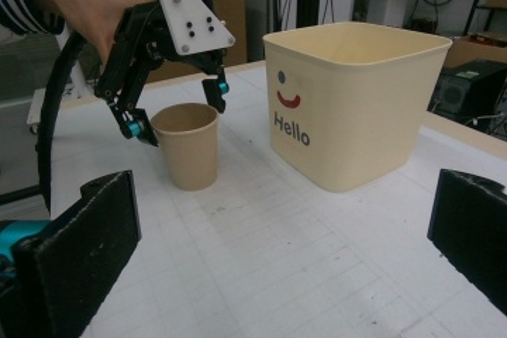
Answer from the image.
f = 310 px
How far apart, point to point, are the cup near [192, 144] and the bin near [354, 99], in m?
0.162 meters.

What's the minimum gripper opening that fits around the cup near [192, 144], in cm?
6.1 centimeters.

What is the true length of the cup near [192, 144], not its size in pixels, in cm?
10.1 centimeters.

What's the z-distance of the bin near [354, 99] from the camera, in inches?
10.8 inches.

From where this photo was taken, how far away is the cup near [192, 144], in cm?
31.4 centimeters.

